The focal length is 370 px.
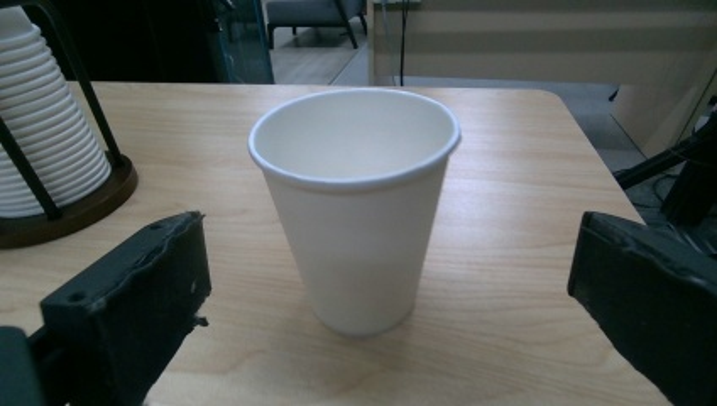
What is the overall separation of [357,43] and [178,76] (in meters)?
2.213

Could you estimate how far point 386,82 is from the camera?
1.491 meters

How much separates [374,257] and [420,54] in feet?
4.656

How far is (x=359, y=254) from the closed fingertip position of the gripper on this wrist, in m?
0.021

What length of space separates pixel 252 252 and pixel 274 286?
0.104ft

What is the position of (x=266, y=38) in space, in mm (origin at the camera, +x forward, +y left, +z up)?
(2013, 497, 914)

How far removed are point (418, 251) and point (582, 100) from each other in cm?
236.4

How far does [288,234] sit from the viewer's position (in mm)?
140

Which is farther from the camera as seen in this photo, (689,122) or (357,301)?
(689,122)

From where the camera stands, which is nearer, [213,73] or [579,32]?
[579,32]

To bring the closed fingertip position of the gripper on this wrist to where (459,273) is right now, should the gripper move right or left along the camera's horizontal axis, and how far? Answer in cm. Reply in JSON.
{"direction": "right", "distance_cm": 4.5}

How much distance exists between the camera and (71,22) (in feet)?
4.055

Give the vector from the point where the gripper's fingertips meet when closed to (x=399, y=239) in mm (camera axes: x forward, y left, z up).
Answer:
(17, -6, -4)

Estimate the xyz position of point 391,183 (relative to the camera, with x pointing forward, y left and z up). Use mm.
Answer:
(107, -10, 6)

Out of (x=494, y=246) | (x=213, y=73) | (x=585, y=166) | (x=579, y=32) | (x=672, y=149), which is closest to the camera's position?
(x=494, y=246)

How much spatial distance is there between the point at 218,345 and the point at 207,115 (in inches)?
11.17

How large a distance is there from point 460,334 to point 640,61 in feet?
5.053

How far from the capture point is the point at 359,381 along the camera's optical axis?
15.0 centimetres

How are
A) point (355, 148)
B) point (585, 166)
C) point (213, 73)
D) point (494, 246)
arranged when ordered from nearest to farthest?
point (355, 148), point (494, 246), point (585, 166), point (213, 73)

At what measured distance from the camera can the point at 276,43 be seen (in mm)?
3446

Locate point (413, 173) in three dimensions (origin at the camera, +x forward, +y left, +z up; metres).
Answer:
(0.108, -0.017, 0.009)

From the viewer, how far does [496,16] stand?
127.5 centimetres

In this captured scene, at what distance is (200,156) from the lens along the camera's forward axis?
0.310m

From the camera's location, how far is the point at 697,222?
116.3 centimetres

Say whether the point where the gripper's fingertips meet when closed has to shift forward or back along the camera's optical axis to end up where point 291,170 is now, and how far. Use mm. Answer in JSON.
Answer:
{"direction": "forward", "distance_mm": 43}

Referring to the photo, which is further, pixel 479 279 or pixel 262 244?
pixel 262 244

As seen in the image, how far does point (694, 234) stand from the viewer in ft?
3.734
